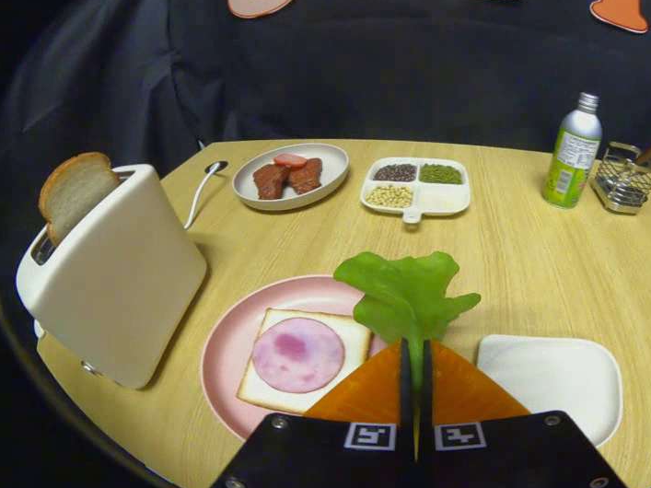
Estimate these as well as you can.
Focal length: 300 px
Q: Can you tell me which is farther away, the green bottle @ (574, 151) or the wooden table @ (603, 283)?
(1) the wooden table (2) the green bottle
A: (2) the green bottle
Q: So how far is the white tray @ (557, 379) from the bread @ (268, 395)?
(1) 35 centimetres (2) 23 centimetres
A: (2) 23 centimetres
Q: For this image, is the white tray @ (557, 379) less than 9 centimetres away from the camera?
(1) Yes (2) No
A: (2) No
Q: Check if the pink plate @ (226, 338) is closer to camera than the bread @ (268, 395).
(1) No (2) Yes
A: (1) No
Q: What's the camera's distance to the spot at pixel (313, 334)?
(1) 41 centimetres (2) 24 centimetres (3) 14 centimetres
A: (2) 24 centimetres
